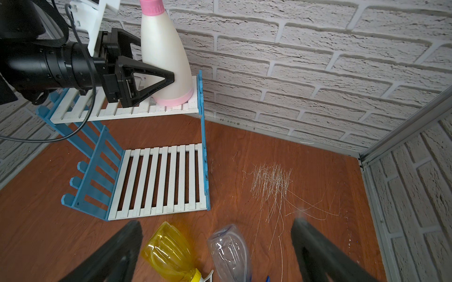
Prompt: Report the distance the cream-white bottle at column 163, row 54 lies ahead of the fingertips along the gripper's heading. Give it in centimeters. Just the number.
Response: 21.2

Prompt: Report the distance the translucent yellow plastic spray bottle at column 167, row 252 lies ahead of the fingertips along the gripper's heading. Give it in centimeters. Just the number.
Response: 14.7

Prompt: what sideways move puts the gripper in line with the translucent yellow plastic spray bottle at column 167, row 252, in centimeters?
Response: left: 11.5

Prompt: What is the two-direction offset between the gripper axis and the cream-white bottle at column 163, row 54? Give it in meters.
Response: left: 0.086, then up: 0.087

